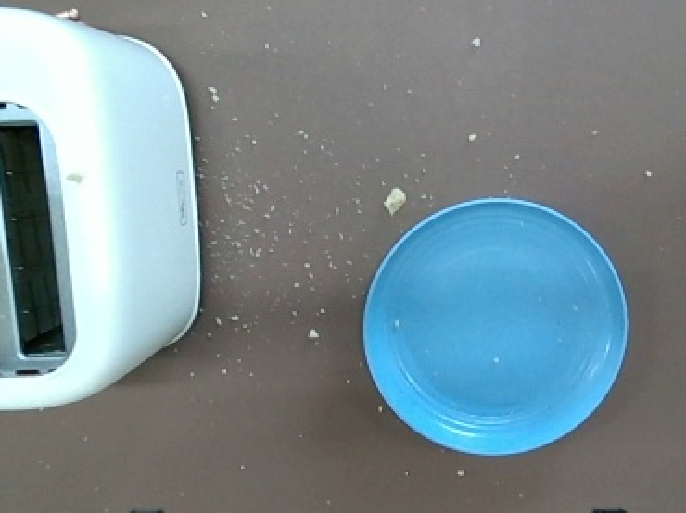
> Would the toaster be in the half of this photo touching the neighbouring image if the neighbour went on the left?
Yes
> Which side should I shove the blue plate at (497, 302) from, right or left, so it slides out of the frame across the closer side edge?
Left
